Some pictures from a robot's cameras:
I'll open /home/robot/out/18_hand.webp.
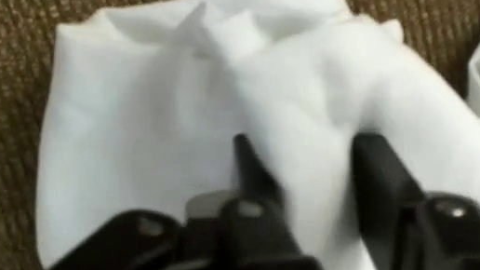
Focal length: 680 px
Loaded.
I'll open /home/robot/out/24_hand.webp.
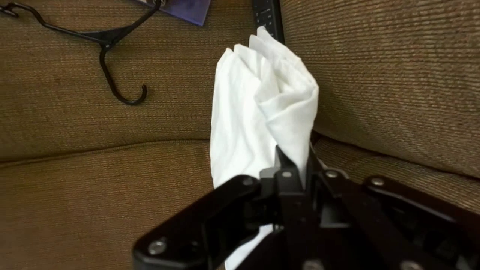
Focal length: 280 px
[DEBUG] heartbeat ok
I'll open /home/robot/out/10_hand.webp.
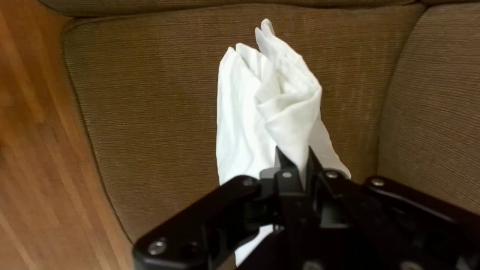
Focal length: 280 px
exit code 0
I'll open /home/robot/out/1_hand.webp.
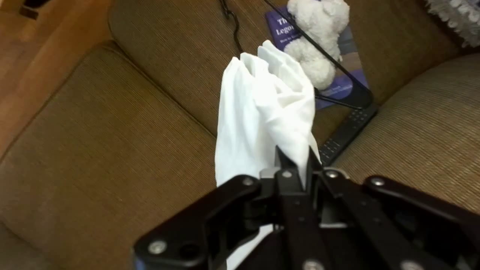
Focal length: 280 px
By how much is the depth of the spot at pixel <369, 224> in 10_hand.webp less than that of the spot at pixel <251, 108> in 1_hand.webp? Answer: 8.9 cm
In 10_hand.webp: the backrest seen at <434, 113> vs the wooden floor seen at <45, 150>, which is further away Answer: The wooden floor
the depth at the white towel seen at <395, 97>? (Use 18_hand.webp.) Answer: 17.0 cm
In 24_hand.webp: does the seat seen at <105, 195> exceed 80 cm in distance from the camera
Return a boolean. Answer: False
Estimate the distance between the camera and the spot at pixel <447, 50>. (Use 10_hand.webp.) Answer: 36.4 cm
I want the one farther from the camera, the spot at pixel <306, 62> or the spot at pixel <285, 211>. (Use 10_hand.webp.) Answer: The spot at pixel <306, 62>
